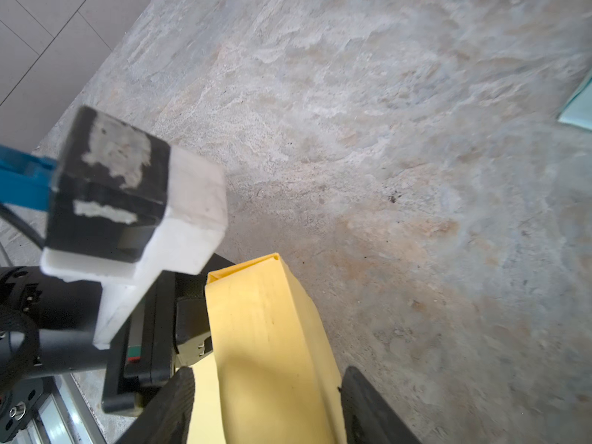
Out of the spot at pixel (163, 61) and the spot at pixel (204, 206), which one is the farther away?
spot at pixel (163, 61)
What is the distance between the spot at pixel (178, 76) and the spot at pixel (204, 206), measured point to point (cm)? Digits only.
36.8
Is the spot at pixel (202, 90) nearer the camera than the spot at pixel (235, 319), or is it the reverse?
spot at pixel (235, 319)
